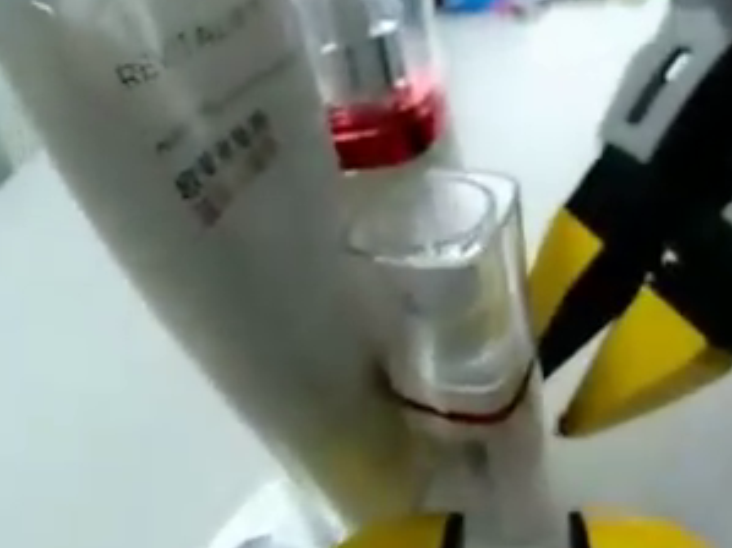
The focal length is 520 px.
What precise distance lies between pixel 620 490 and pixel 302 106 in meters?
0.153

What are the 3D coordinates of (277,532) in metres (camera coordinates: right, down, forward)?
(-0.037, 0.094, 0.175)

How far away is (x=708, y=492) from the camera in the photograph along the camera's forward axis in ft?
0.447

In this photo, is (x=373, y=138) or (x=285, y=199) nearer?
(x=285, y=199)

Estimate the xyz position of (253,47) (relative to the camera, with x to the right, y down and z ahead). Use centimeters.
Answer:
(-2.0, -3.6, 7.8)

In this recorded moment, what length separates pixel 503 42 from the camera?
605 mm

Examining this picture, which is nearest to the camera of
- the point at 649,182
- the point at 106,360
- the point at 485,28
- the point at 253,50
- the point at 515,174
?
the point at 253,50

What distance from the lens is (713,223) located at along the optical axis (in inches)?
3.56

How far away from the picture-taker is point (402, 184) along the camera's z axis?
104mm

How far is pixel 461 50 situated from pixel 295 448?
613mm

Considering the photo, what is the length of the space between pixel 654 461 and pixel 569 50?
51.8 centimetres

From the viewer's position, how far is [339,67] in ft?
0.345

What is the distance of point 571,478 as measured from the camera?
0.160m

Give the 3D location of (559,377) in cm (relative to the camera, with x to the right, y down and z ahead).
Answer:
(7.6, 4.2, 19.5)

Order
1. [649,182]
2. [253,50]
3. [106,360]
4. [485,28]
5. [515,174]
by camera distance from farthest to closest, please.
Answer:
[485,28] → [515,174] → [106,360] → [649,182] → [253,50]

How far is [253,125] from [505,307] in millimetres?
53

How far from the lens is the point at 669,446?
0.510 ft

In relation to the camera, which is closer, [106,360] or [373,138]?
[373,138]

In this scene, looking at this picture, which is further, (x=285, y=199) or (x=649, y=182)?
(x=649, y=182)

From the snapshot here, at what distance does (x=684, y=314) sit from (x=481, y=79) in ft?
1.501

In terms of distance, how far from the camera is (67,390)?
0.926 feet

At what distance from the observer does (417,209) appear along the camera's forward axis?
0.302ft

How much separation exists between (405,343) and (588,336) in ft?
0.199
